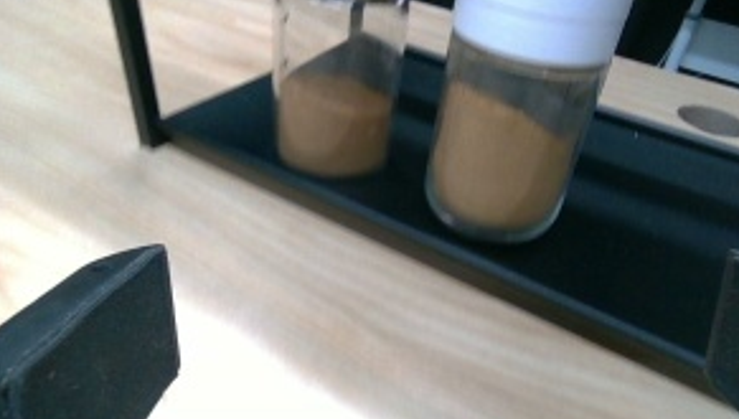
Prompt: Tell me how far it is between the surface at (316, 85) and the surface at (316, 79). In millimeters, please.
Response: As the crow flies, the surface at (316, 85) to the surface at (316, 79) is 2 millimeters.

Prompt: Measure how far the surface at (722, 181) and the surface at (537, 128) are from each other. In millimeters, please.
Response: distance from the surface at (722, 181) to the surface at (537, 128) is roughly 169 millimeters

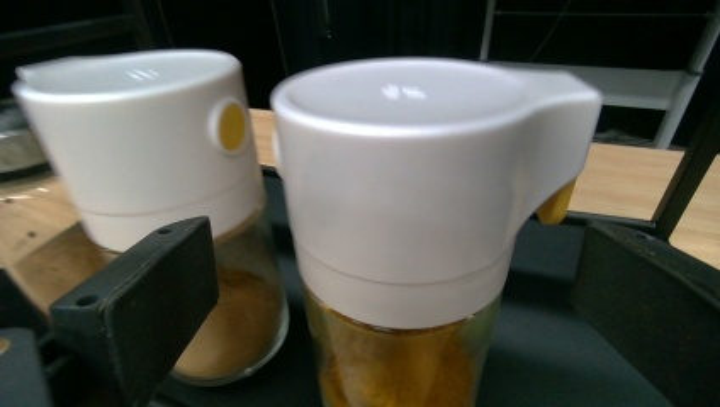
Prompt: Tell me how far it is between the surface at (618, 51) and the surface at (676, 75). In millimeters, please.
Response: As the crow flies, the surface at (618, 51) to the surface at (676, 75) is 210 millimeters.

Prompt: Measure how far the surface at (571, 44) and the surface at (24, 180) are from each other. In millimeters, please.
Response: distance from the surface at (571, 44) to the surface at (24, 180) is roughly 1651 millimeters

